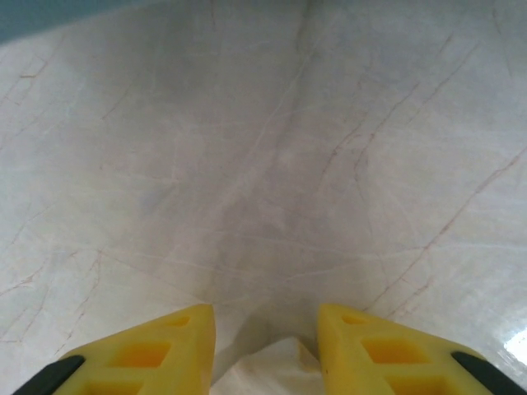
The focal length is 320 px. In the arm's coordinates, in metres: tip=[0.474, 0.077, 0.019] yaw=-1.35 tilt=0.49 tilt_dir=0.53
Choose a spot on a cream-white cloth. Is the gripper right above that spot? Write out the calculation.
Cream-white cloth: pixel (275, 374)
Spot straight below the gripper: (266, 315)
Gap right in the picture ≈ 0.003 m
Gap up in the picture ≈ -0.018 m
Picture right, in the arm's axes = (cos(yaw), sin(yaw)) = (cos(-1.35), sin(-1.35)) = (0.219, -0.976)
Picture up, in the arm's axes = (-sin(yaw), cos(yaw)) = (0.976, 0.219)
Move = gap right * picture right + gap up * picture up = 0.003 * (0.219, -0.976) + (-0.018) * (0.976, 0.219) = (-0.017, -0.007) m
Goal = tip + move = (0.474, 0.077) + (-0.017, -0.007) = (0.457, 0.070) m
Length of the move = sqrt((-0.017)^2 + (-0.007)^2) = 0.018 m
Lined up (within 0.02 m)? 0.018 < 0.02, so yes
